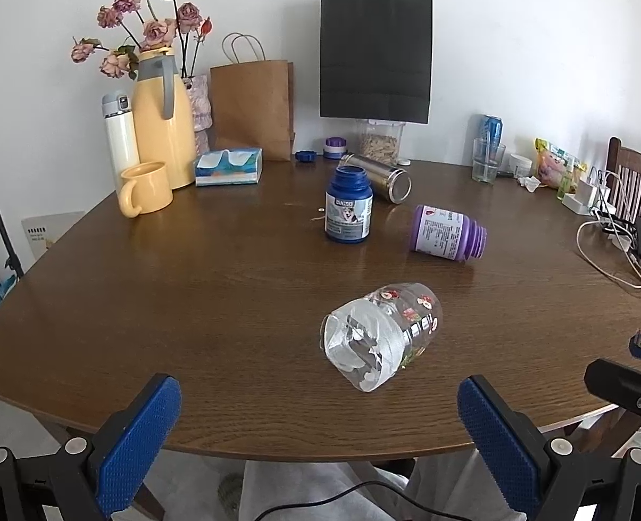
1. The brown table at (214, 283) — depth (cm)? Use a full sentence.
The camera sees the brown table at (214, 283) at a depth of 37.0 cm.
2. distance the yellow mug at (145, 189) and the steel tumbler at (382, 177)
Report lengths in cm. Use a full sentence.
A straight line from the yellow mug at (145, 189) to the steel tumbler at (382, 177) would be 42.1 cm long.
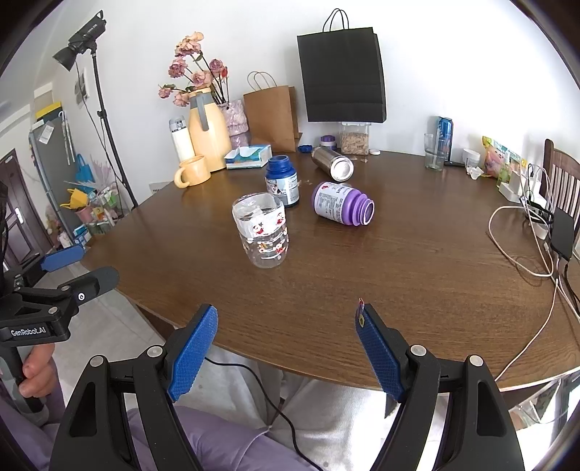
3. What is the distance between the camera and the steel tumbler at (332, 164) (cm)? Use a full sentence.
Along the camera's viewing axis, the steel tumbler at (332, 164) is 49.2 cm out.
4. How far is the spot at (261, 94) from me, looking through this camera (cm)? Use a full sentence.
The camera sees the spot at (261, 94) at a depth of 69.3 cm.
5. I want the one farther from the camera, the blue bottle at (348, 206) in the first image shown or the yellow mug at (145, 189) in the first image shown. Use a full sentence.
Of the two, the blue bottle at (348, 206) in the first image shown and the yellow mug at (145, 189) in the first image shown, the farther is the yellow mug.
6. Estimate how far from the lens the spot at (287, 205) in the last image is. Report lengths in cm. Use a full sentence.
The spot at (287, 205) in the last image sits 44.4 cm from the camera.
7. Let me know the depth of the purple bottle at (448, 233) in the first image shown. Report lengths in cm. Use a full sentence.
The picture puts the purple bottle at (448, 233) in the first image shown at a depth of 39.0 cm.
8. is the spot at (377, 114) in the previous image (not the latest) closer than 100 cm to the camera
yes
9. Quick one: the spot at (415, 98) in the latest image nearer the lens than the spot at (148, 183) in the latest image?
yes
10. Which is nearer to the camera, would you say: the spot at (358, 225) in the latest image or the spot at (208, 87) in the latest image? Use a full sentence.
When the spot at (358, 225) in the latest image and the spot at (208, 87) in the latest image are compared by distance to the camera, the closer is the spot at (358, 225) in the latest image.
